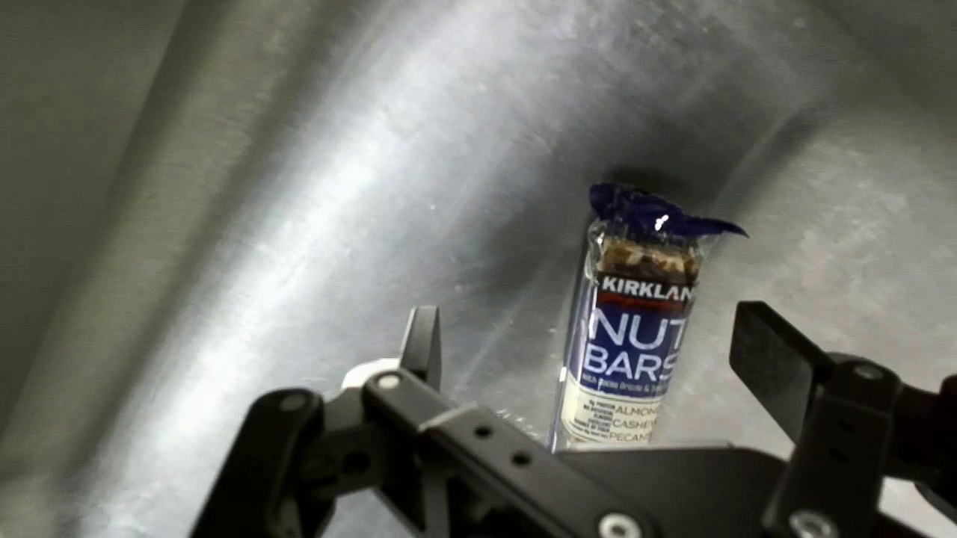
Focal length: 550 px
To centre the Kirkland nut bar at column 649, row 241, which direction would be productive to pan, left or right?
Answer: right
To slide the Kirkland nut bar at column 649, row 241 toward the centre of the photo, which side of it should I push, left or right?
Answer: right
